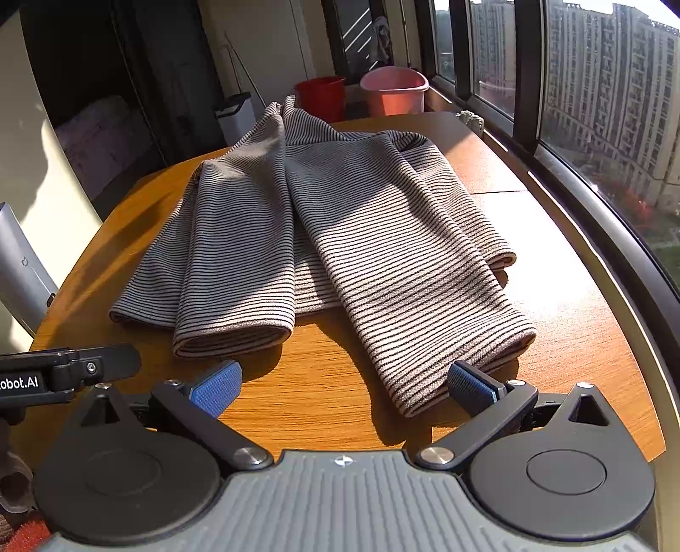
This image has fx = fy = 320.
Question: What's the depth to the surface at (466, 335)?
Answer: About 15.4 cm.

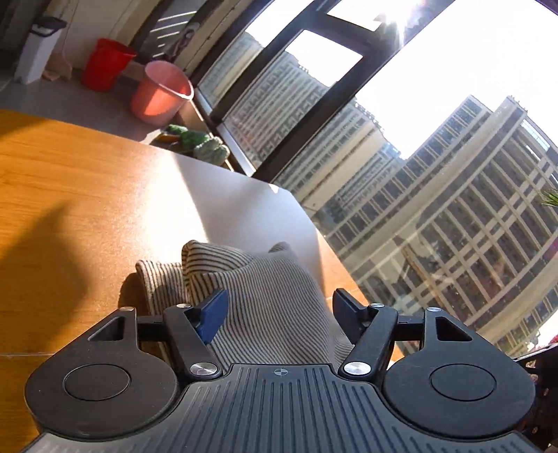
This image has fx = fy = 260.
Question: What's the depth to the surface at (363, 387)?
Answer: About 5.1 cm.

